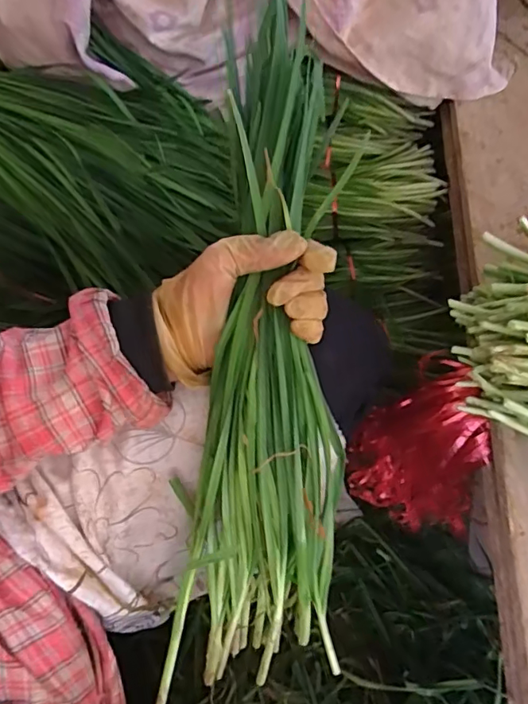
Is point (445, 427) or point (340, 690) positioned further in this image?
point (340, 690)

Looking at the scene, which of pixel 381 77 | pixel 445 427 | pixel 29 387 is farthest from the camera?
pixel 381 77

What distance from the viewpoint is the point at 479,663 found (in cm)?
58.8

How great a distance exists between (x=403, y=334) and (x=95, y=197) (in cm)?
37.2

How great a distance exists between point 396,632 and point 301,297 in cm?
47.1

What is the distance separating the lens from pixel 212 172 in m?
0.54

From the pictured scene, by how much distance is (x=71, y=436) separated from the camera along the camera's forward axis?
327 millimetres

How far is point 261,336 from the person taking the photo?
330 mm

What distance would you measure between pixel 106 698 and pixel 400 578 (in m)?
0.42

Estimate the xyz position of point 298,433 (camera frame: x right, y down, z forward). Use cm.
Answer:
(2.2, 5.3, 32.3)

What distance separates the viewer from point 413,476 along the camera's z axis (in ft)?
1.55

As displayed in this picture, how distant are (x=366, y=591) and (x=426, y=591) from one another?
8.3 cm

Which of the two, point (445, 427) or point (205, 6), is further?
point (205, 6)

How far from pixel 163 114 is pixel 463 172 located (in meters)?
0.31

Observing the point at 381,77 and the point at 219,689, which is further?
the point at 381,77

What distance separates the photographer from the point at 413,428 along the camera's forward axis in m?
0.45

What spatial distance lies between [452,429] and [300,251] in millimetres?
206

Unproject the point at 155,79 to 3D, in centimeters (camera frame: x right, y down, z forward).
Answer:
(-10.9, -27.2, 53.3)

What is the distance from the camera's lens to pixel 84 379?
1.052ft

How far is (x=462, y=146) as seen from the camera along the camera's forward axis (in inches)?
21.10

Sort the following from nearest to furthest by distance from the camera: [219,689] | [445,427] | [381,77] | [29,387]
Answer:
[29,387]
[445,427]
[219,689]
[381,77]

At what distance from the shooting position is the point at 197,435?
357mm

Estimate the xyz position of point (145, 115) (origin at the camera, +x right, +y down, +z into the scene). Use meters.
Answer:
(-0.121, -0.238, 0.537)
